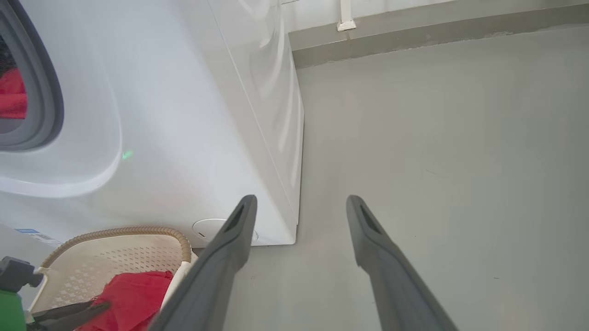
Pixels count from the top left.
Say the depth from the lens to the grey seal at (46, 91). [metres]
~0.210 m
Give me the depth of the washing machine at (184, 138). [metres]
~0.228 m
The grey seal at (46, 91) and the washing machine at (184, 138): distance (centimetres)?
~14.2 cm
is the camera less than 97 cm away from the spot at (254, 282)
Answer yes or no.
yes
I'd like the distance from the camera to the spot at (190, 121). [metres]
~0.211 m
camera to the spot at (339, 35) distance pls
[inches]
~35.6 in
